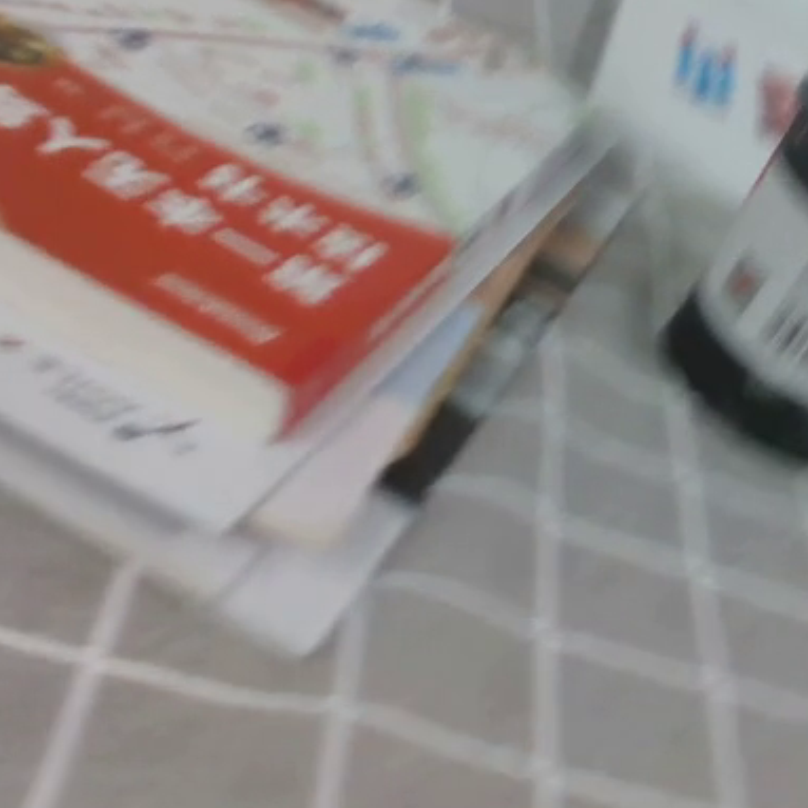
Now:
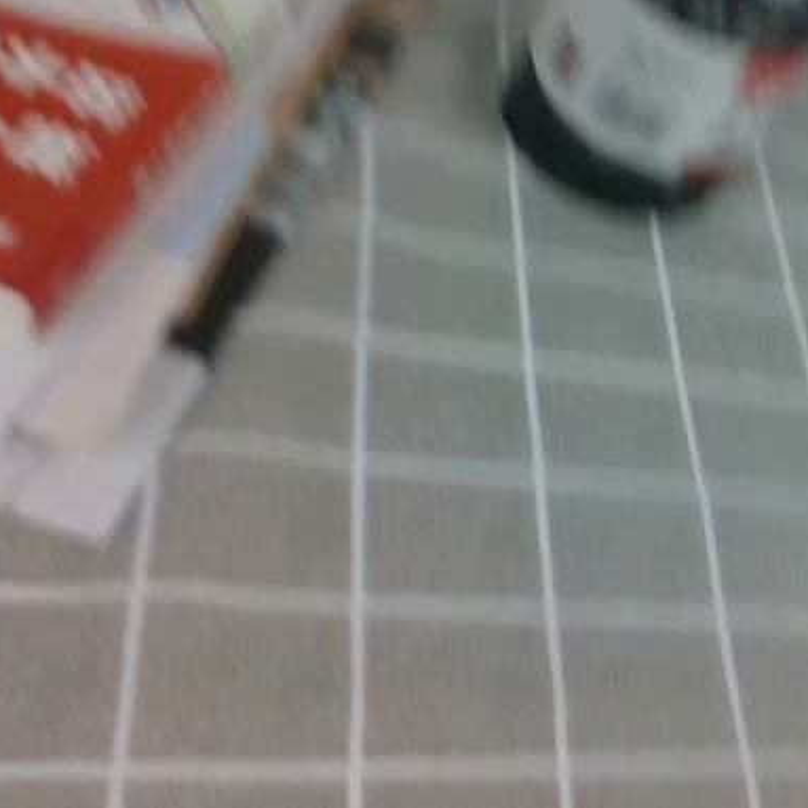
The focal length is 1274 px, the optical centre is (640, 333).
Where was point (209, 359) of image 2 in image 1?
[416, 508]
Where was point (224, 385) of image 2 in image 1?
[424, 537]
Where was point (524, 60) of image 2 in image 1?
[686, 306]
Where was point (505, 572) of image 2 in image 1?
[682, 767]
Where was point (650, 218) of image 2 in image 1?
[800, 465]
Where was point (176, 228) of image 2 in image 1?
[400, 380]
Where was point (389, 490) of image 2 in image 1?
[571, 663]
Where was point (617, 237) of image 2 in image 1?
[771, 475]
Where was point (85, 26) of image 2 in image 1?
[341, 197]
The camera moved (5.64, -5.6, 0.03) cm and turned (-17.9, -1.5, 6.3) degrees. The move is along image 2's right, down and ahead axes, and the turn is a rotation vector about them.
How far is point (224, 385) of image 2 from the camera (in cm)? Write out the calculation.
In image 1: (424, 537)
Lens distortion: small
Corrected for the turn = (424, 537) rotated by (17.9, 1.5, -6.3) degrees = (461, 157)
Shift in x = 461 − 224 = 237 px
Pixels from centre = 461 − 640 = -179 px
Depth = (focal length × move right − pixels from centre × move ahead) ÷ shift = (1274 × 5.64 − (-179) × 0.03) ÷ 237 = (7185.36 − (-5.37)) ÷ 237 = 7190.73 ÷ 237 = 30.3 cm
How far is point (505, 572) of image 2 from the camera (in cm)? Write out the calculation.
In image 1: (682, 767)
Lens distortion: small
Corrected for the turn = (682, 767) rotated by (17.9, 1.5, -6.3) degrees = (736, 346)
Shift in x = 736 − 505 = 231 px
Pixels from centre = 736 − 640 = 96 px
Depth = (focal length × move right − pixels from centre × move ahead) ÷ shift = (1274 × 5.64 − 96 × 0.03) ÷ 231 = (7185.36 − 2.88) ÷ 231 = 7182.48 ÷ 231 = 31.1 cm
